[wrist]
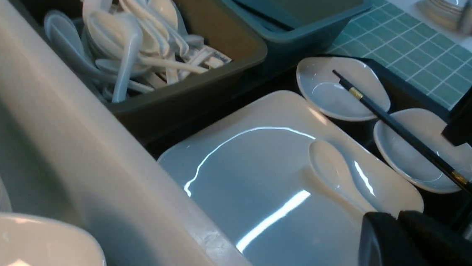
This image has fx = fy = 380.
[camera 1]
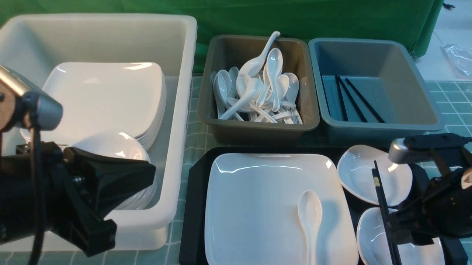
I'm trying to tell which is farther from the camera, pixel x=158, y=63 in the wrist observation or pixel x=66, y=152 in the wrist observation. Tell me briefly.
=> Farther: pixel x=158, y=63 in the wrist observation
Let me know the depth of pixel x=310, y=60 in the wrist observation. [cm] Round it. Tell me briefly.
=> Around 55 cm.
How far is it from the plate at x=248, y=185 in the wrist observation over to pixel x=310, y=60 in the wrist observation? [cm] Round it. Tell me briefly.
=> roughly 23 cm
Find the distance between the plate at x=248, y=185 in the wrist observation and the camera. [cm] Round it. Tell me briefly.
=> Close to 41 cm.
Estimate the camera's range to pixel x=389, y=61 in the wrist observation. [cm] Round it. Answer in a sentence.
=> I'd say 65 cm.
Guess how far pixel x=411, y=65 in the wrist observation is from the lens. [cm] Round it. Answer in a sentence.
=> It's 65 cm away.
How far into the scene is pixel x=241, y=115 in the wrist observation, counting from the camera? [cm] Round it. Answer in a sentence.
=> It's 47 cm away.
